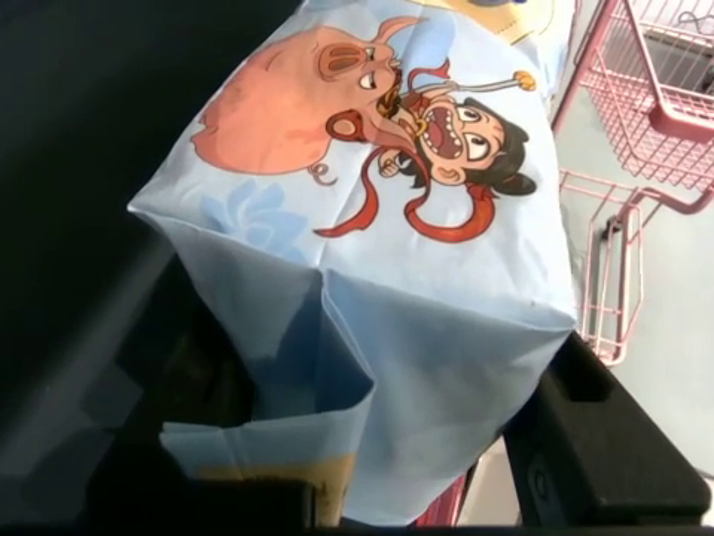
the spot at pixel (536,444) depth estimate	0.083 meters
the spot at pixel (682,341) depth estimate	1.033 meters
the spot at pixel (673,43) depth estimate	1.285 meters
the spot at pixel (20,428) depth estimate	0.160 meters
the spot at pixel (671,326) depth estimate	1.047 meters
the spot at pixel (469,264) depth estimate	0.075 meters
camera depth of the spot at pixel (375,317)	0.075 meters
